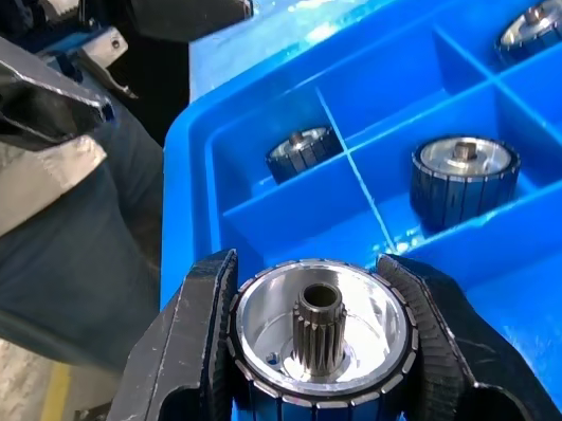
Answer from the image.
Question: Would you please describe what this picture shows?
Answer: A black gripper holds a round metal part with a toothed shaft above a blue compartmented tray containing more cylindrical metal parts.

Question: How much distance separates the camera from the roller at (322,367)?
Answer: 2.8 inches

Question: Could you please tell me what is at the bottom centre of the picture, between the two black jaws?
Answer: It is a round metal part with a ridged, hollow shaft standing up in its middle.

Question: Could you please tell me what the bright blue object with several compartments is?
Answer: A divided plastic tray

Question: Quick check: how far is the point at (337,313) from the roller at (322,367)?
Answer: 0.4 inches

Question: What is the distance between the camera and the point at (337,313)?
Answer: 2.7 inches

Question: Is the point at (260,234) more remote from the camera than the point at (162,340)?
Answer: Yes

